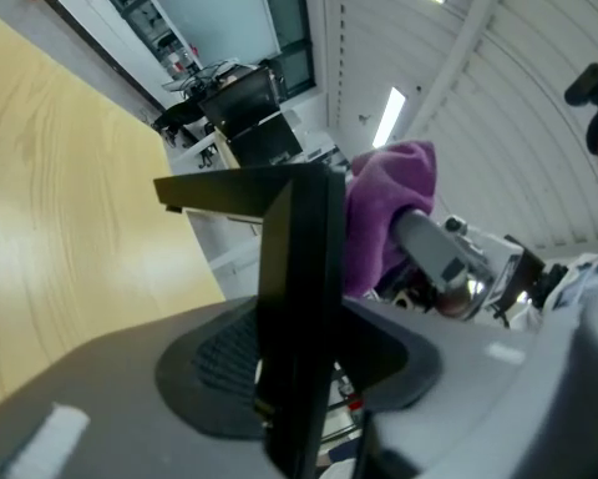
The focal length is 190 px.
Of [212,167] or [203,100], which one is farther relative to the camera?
[212,167]

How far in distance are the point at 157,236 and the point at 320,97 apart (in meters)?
3.738

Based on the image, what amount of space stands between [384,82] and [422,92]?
0.621 meters

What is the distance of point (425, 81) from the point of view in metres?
1.296

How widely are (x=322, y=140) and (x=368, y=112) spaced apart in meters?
1.673

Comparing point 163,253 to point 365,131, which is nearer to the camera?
point 163,253

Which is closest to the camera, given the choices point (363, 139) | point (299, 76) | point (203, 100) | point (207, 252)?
point (203, 100)

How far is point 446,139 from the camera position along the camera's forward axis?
1.548 meters

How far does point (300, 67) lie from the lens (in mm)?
2388

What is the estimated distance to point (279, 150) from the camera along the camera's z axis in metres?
1.200

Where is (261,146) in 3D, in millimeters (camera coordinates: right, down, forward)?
(-262, -638, 1177)

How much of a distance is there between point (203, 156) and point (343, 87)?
8.586 feet

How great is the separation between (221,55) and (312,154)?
2.878 metres

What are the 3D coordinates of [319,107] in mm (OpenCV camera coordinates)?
(429, -2556, 3124)

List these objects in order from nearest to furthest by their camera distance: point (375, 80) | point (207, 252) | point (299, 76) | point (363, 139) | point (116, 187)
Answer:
point (116, 187), point (207, 252), point (375, 80), point (299, 76), point (363, 139)

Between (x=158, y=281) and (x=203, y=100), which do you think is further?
(x=203, y=100)

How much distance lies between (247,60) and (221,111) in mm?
2034

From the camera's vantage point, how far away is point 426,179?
0.346ft

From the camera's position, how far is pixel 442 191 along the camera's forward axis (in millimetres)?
2081

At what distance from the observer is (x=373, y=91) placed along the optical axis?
2.074 metres

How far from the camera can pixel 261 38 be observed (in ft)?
5.362

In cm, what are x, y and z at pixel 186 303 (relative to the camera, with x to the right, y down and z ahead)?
(-18.3, 11.1, 28.0)

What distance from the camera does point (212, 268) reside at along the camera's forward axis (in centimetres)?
106.5
